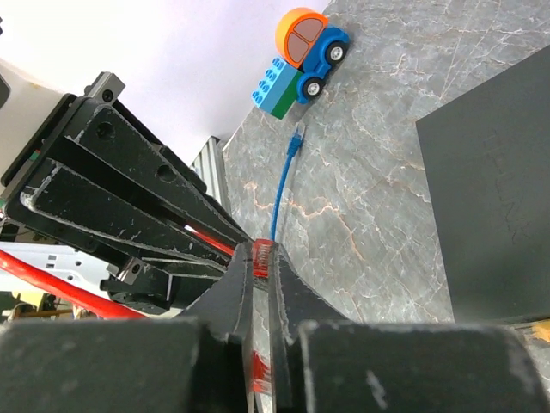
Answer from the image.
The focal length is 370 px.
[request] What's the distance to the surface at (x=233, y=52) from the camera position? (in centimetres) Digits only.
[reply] 60.1
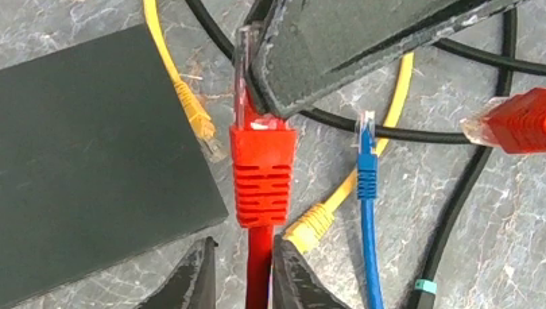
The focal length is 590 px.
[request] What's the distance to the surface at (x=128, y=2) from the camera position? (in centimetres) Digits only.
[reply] 30.4
